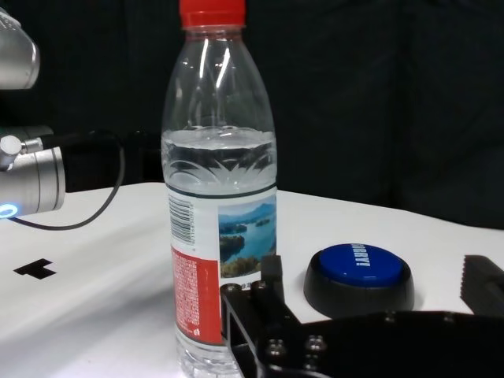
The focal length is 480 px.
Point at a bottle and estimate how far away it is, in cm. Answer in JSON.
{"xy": [217, 143], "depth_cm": 23.5}
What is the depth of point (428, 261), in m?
0.464
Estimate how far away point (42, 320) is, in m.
0.359
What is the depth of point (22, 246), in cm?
48.7
